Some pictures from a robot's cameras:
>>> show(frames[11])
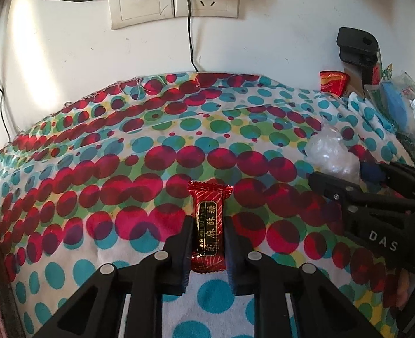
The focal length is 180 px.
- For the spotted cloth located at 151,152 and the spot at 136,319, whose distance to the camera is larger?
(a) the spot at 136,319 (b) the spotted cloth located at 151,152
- (b)
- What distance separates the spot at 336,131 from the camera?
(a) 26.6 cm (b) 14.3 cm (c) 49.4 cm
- (b)
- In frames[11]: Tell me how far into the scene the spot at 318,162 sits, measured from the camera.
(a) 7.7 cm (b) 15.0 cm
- (b)
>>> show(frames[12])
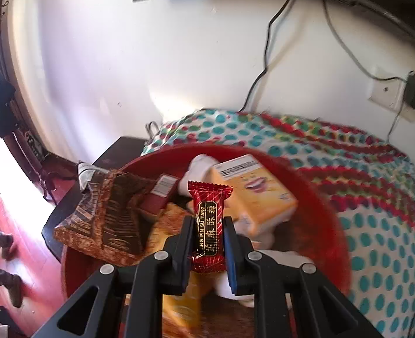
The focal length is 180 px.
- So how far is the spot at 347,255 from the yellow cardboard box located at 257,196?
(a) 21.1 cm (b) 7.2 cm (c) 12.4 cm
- (c)
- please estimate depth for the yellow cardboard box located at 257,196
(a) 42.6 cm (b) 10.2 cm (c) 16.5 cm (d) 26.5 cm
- (c)
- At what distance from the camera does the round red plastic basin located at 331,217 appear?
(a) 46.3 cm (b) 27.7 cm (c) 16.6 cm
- (c)
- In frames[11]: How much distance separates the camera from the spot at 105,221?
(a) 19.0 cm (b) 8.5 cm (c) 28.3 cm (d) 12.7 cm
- (d)
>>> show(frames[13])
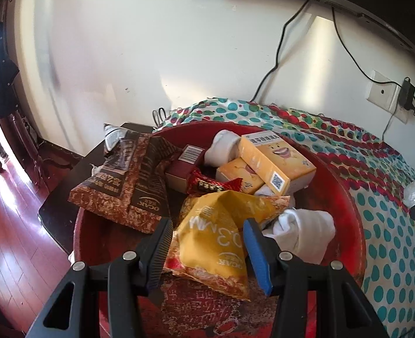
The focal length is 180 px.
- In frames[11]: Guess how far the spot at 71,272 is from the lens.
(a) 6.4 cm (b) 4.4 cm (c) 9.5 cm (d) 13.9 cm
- (c)
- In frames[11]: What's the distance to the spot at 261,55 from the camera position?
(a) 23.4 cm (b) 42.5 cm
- (a)
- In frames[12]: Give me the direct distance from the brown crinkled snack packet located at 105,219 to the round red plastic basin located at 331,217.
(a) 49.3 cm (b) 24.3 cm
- (b)
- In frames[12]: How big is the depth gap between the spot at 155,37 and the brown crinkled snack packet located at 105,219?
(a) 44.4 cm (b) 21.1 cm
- (b)
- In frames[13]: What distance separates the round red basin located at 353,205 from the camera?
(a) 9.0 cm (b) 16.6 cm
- (b)
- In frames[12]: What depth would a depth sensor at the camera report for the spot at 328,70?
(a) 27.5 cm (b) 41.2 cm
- (a)
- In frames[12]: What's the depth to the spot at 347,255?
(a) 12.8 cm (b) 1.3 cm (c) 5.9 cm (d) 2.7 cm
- (a)
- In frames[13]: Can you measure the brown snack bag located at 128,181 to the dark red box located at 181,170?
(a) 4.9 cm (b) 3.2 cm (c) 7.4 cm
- (c)
